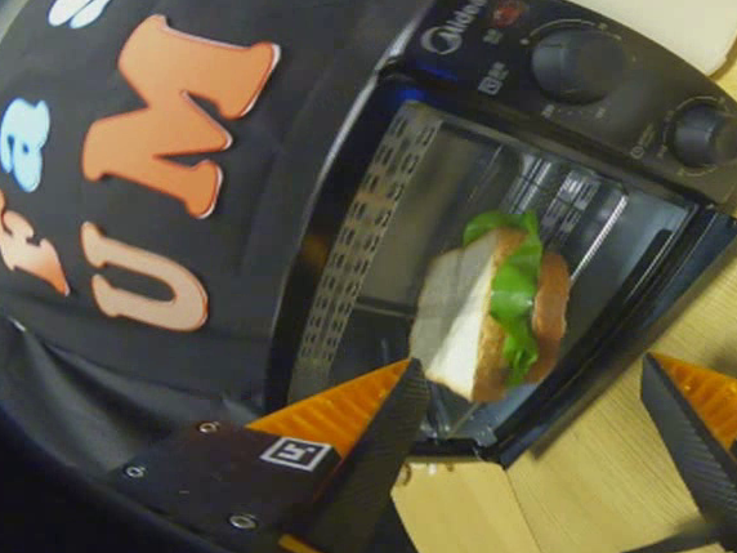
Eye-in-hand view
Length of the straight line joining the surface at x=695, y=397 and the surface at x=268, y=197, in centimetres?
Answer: 74.0
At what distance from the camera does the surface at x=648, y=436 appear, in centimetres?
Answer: 17.8
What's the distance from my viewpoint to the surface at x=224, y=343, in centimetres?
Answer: 96.2
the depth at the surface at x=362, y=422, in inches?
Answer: 4.6
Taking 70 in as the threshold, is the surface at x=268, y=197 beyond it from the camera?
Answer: no
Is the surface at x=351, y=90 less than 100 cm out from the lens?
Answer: yes
